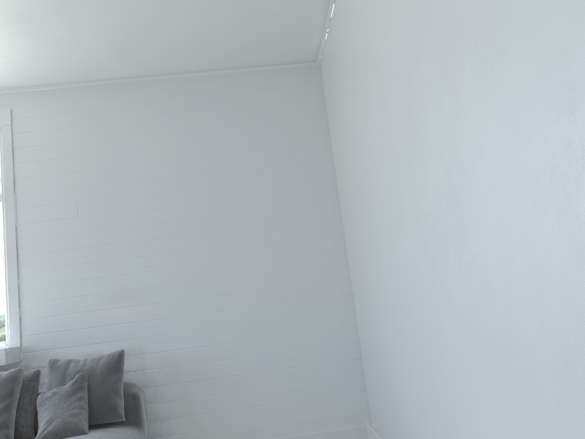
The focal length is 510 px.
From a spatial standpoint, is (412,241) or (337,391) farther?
(337,391)

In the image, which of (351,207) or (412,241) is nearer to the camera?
(412,241)

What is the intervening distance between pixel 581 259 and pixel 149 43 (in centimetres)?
404

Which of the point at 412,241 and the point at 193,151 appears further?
the point at 193,151

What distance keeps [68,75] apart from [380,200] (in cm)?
331

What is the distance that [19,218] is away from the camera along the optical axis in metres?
4.74

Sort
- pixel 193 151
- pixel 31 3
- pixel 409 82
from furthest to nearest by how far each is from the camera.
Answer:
pixel 193 151 → pixel 31 3 → pixel 409 82

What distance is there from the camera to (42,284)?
4.66m

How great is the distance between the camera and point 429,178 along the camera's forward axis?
7.98 feet

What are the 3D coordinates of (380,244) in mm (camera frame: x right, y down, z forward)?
(611, 109, 3530)

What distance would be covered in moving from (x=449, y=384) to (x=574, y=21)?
1758 millimetres

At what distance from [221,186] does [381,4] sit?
251cm

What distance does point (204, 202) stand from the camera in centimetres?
487

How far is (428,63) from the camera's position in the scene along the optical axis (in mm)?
2284

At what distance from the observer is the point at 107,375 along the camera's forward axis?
410 centimetres

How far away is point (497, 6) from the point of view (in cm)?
165

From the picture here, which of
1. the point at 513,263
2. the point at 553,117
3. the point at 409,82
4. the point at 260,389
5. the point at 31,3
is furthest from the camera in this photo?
the point at 260,389

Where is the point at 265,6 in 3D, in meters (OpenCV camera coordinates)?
(-0.22, -1.80, 4.09)

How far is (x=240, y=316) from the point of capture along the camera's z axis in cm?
472

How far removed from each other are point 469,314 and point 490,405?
1.21 feet

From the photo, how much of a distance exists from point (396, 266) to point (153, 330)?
253cm

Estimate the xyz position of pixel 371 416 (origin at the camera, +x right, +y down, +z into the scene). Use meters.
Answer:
(0.71, 1.70, 4.57)

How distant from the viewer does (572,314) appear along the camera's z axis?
1440 millimetres
